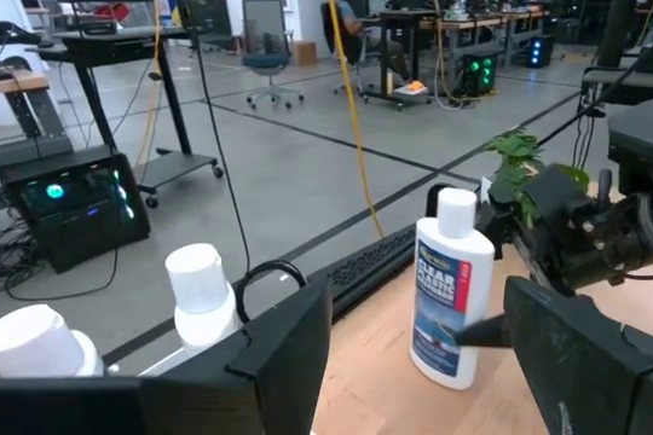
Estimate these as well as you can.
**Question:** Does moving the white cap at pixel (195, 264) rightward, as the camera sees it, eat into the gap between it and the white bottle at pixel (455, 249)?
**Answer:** yes

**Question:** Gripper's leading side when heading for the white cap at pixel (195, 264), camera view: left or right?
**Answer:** left

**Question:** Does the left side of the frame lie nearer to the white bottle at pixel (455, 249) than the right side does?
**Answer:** no

